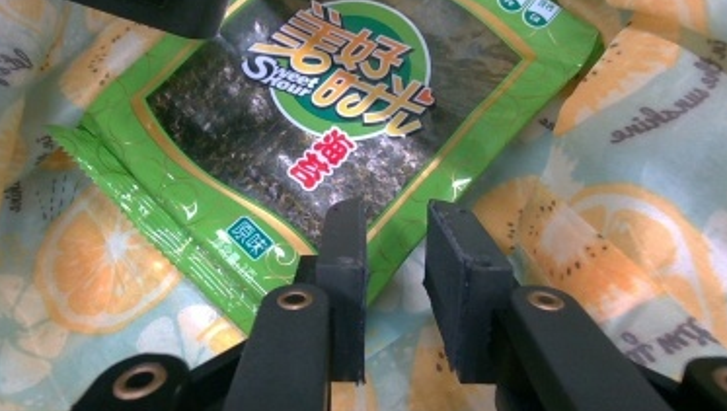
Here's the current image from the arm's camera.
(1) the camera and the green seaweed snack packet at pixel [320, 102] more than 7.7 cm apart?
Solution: yes
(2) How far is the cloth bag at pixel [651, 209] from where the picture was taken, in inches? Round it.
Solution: 3 in
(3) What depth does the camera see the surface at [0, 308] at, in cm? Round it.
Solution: 12 cm
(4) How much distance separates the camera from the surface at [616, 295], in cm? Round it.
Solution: 8 cm
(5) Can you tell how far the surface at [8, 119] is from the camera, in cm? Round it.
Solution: 12 cm
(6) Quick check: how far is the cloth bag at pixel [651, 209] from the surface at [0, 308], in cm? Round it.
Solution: 17 cm
